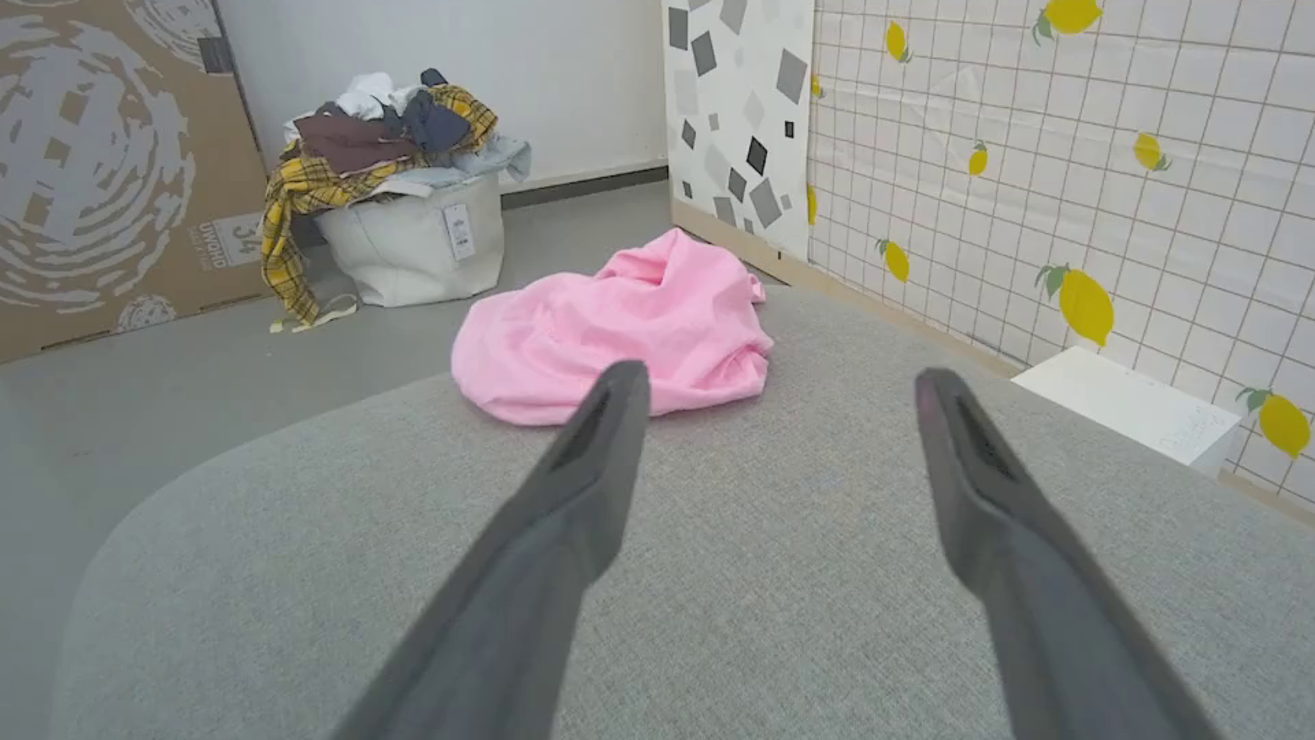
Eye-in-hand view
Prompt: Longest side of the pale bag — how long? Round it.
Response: Approximately 34 cm.

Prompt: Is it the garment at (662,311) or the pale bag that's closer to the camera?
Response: The garment is closer to the camera.

